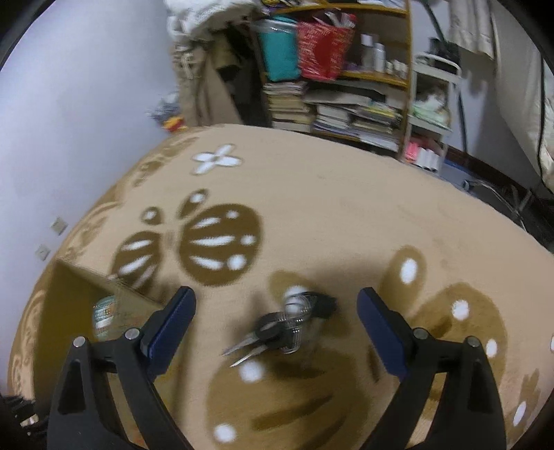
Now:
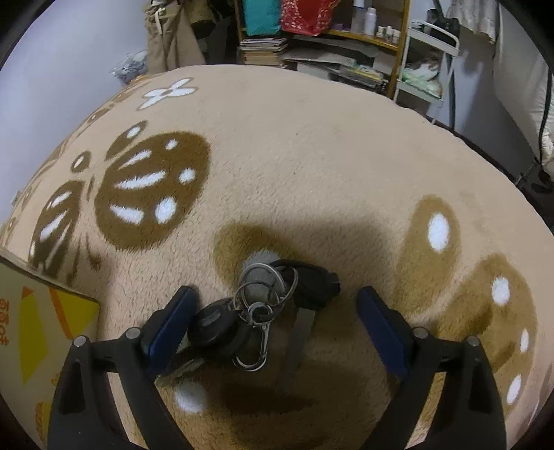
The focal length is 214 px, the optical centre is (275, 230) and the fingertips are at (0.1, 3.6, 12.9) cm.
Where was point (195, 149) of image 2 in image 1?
[251, 220]
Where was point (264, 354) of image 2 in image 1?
[296, 343]
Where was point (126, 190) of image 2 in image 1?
[203, 246]
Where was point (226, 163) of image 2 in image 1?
[273, 231]
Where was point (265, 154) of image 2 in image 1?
[298, 224]
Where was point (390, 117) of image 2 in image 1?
[390, 180]
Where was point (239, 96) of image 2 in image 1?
[276, 171]
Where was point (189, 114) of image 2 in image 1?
[241, 187]
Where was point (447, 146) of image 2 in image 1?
[433, 198]
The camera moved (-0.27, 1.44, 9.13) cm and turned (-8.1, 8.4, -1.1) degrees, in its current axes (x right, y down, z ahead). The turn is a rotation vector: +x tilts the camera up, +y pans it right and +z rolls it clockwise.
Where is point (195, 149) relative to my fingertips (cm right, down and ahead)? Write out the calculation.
In image 1: (251, 220)
Lens distortion: too large to triangulate
Estimated depth: about 15.1 cm
Right of the camera: about -6.3 cm
Down from the camera: about -6.4 cm
From the fingertips = (right, down, depth) - fingertips = (-6.3, -6.4, 15.1) - (0.1, 3.6, 12.9) = (-6.4, -10.0, 2.2) cm
Between the fingers? no
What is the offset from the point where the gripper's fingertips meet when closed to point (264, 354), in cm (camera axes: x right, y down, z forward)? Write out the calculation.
In image 1: (296, 343)
Lens distortion: too large to triangulate
Estimated depth: about 9.0 cm
Right of the camera: about -0.5 cm
Down from the camera: about 5.9 cm
From the fingertips = (right, down, depth) - fingertips = (-0.5, 5.9, 9.0) - (0.1, 3.6, 12.9) = (-0.6, 2.3, -3.9) cm
Between the fingers? maybe
